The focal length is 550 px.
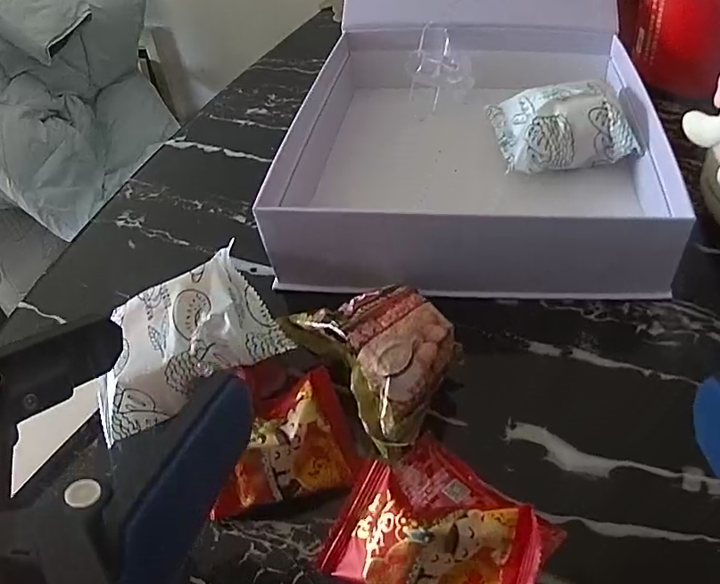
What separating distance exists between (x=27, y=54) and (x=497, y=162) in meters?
0.744

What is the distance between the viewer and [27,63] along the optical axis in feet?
2.248

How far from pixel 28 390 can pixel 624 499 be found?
22.3 centimetres

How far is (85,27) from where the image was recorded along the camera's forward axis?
28.96 inches

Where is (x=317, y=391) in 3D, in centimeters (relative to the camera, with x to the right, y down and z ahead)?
(-2.0, 4.4, 23.8)

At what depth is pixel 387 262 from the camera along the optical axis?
0.284 meters

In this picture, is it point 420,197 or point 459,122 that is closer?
point 420,197

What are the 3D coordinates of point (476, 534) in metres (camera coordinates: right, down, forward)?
(0.040, 0.093, 0.190)

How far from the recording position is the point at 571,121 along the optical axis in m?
0.310

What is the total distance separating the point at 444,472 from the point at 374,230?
11.9cm

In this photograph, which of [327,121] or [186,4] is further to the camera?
[186,4]

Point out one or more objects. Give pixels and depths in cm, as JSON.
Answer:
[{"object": "open lavender gift box", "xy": [469, 226], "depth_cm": 25.4}, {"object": "red snack packet", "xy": [442, 538], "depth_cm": 18.9}, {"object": "black marble table", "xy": [657, 350], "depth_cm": 25.0}]

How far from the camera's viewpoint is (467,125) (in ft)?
1.283

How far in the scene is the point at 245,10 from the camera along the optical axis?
79.6cm

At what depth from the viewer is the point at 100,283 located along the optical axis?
343mm

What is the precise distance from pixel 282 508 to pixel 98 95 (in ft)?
2.893

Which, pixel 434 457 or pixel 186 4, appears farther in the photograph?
pixel 186 4

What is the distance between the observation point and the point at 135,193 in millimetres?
401
